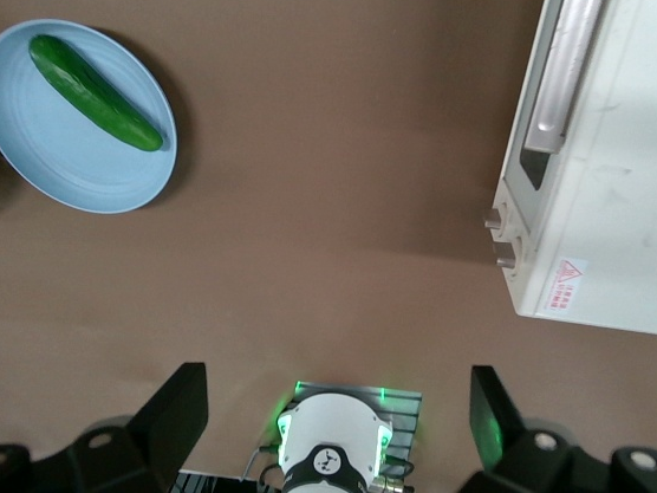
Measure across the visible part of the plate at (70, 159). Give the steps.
True span ≈ 22.1 cm
Edge pixels: (85, 26), (85, 209)
Span in pixels = 209 - 26 = 183 px
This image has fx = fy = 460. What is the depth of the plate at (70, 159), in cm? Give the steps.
Depth = focal length * true span / span in pixels = 460 * 22.1 / 183 = 55.6 cm
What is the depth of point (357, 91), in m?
0.512
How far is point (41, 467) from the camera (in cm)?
9.5
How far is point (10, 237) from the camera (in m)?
0.624
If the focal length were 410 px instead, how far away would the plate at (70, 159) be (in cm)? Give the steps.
Depth = focal length * true span / span in pixels = 410 * 22.1 / 183 = 49.5 cm
